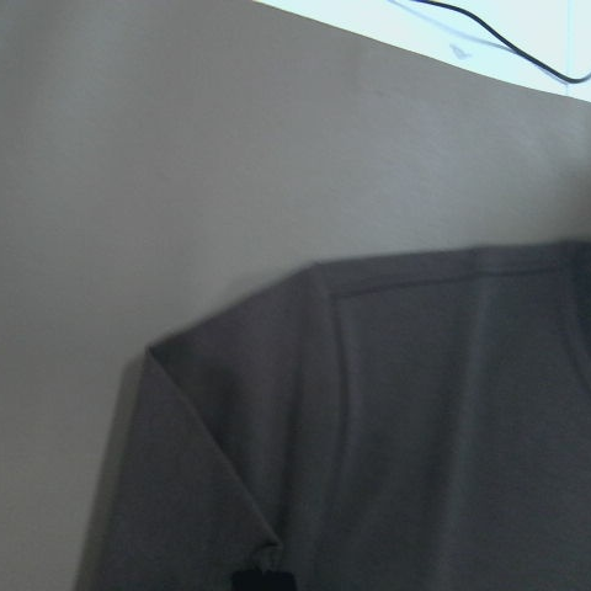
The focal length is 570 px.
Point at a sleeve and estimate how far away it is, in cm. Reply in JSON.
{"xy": [186, 468], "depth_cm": 20.5}
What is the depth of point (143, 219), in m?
0.255
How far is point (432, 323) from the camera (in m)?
0.265
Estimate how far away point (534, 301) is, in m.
0.277
